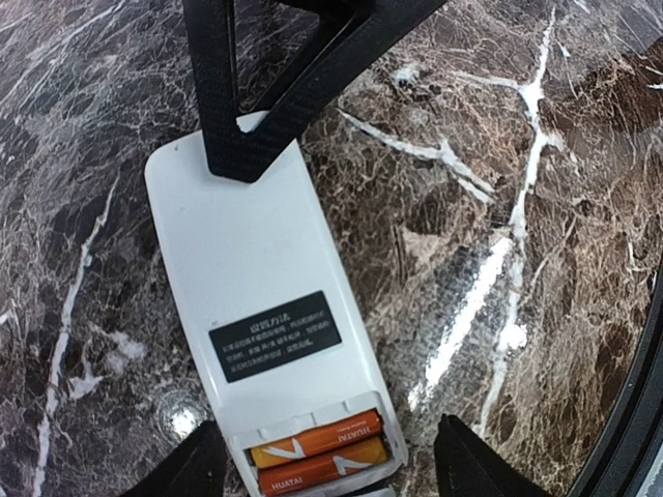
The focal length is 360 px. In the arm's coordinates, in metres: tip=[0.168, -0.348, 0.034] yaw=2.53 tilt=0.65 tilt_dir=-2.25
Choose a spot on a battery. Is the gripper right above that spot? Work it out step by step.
Battery: pixel (312, 442)
Spot straight below the gripper: (330, 433)
Error right in the image ≈ -0.006 m
Error up in the image ≈ -0.003 m
Image right, in the arm's axes = (cos(yaw), sin(yaw)) = (cos(2.53), sin(2.53)) = (-0.819, 0.574)
Image up, in the arm's axes = (-sin(yaw), cos(yaw)) = (-0.574, -0.819)
Move = error right × image right + error up × image up = -0.006 × (-0.819, 0.574) + (-0.003) × (-0.574, -0.819) = (0.007, -0.001) m
New position = tip + move = (0.168, -0.348) + (0.007, -0.001) = (0.175, -0.349) m
Length of the move = √(0.007² + (-0.001)²) = 0.007 m
Lined up (within 0.02 m)? 0.007 < 0.02, so yes
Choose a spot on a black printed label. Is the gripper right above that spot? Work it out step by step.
Black printed label: pixel (293, 330)
Spot straight below the gripper: (330, 433)
Error right in the image ≈ -0.011 m
Error up in the image ≈ 0.031 m
Image right, in the arm's axes = (cos(yaw), sin(yaw)) = (cos(2.53), sin(2.53)) = (-0.819, 0.574)
Image up, in the arm's axes = (-sin(yaw), cos(yaw)) = (-0.574, -0.819)
Move = error right × image right + error up × image up = -0.011 × (-0.819, 0.574) + 0.031 × (-0.574, -0.819) = (-0.009, -0.032) m
New position = tip + move = (0.168, -0.348) + (-0.009, -0.032) = (0.159, -0.380) m
Length of the move = √((-0.009)² + (-0.032)²) = 0.033 m
Lined up (within 0.02 m)? 0.033 ≥ 0.02, so no
